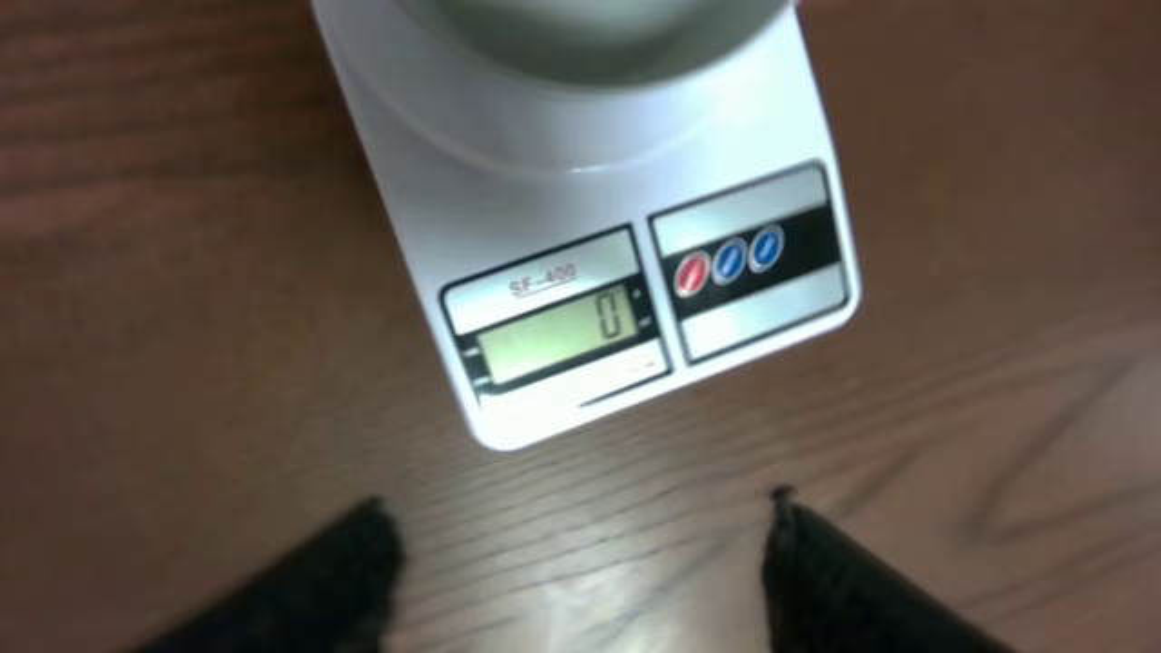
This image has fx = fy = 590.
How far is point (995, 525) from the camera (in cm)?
25.5
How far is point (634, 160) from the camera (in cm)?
17.7
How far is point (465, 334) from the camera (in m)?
0.192
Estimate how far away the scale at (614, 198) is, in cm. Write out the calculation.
Actual size ≈ 15.0 cm
Edge pixels: (396, 232), (814, 80)
Size in pixels = sqrt((814 - 396)^2 + (232 - 80)^2) = 445 px
Depth = focal length * actual size / size in pixels = 590 * 15.0 / 445 = 19.9 cm
